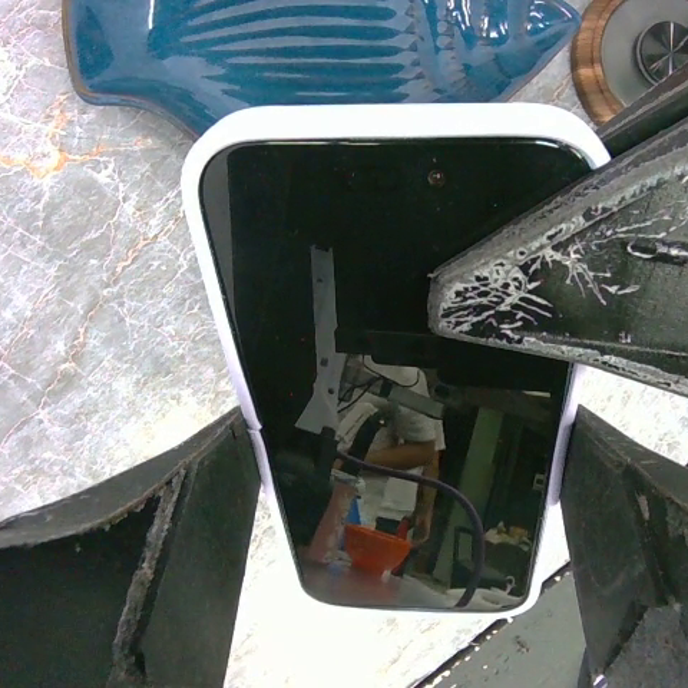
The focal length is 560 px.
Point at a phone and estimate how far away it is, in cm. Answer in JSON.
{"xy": [412, 447], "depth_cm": 13.2}
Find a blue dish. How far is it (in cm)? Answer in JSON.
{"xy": [188, 60], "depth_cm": 23.8}
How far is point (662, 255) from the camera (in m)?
0.09
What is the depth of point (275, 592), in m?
0.26
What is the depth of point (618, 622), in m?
0.10
